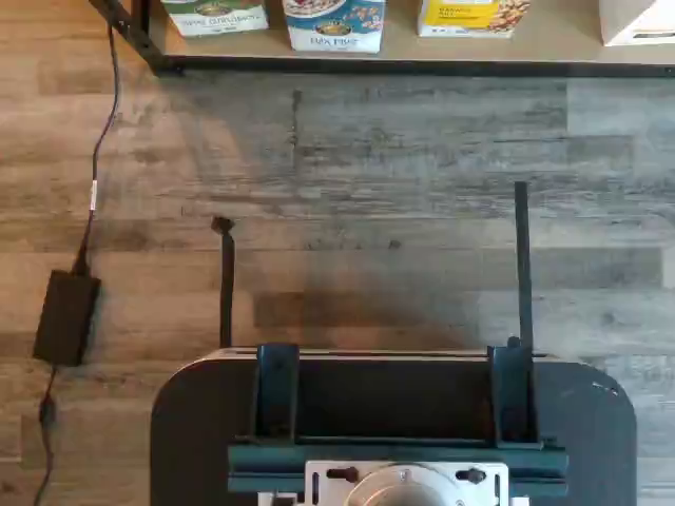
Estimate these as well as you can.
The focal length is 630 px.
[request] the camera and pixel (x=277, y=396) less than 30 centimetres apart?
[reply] nope
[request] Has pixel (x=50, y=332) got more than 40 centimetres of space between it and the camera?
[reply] yep
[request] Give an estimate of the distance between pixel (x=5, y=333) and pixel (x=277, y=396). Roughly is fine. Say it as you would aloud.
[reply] fifty-nine centimetres
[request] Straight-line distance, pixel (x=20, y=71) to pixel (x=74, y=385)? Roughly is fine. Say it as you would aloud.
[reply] fifty centimetres
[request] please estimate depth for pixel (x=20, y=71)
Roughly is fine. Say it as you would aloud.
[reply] one hundred one centimetres
